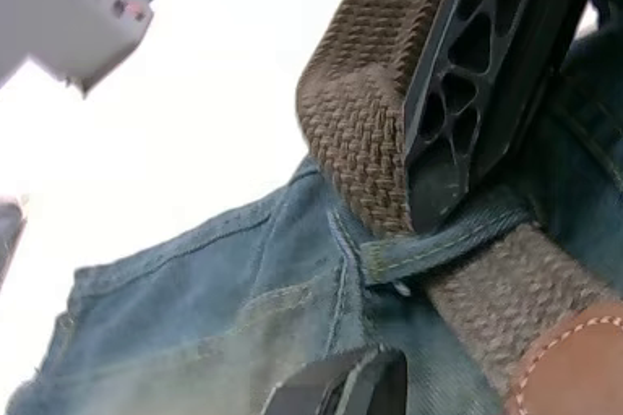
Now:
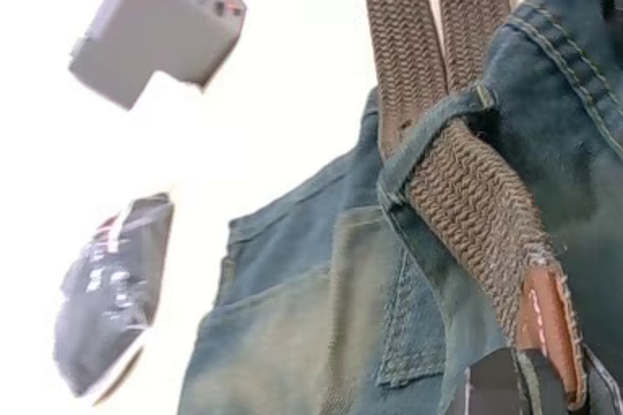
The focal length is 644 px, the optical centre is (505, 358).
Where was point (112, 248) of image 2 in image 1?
out of view
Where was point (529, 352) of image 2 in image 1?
on the gripper
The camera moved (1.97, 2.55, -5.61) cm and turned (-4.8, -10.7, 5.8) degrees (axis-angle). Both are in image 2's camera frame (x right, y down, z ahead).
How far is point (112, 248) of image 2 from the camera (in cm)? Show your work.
Same point in image 1: out of view, so can't triangulate
Estimated depth: about 48.0 cm
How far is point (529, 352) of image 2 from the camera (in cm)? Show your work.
Same point in image 1: it moves with the camera, so can't triangulate
Estimated depth: about 8.3 cm
